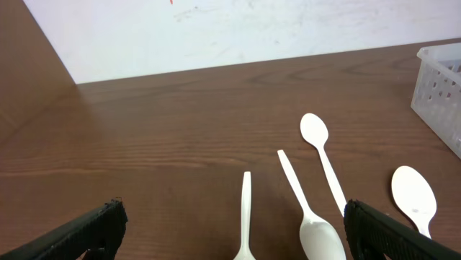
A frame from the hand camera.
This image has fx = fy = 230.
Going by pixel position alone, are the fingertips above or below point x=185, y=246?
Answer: Above.
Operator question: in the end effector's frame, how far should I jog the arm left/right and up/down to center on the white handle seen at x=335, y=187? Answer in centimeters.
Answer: Right: 12.2 cm / down: 10.9 cm.
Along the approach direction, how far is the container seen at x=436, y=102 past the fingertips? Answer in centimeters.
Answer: 21.7 cm.
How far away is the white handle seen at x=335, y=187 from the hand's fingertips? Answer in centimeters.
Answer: 22.0 cm.
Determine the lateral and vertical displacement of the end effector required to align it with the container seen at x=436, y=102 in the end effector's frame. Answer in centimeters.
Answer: Right: 26.6 cm / down: 2.8 cm.
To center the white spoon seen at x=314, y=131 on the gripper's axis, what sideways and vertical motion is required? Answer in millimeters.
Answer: Right: 123 mm / down: 82 mm.
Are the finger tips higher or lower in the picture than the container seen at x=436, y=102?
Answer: Lower.
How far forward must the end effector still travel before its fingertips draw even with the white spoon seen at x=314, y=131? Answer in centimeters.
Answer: 24.2 cm.
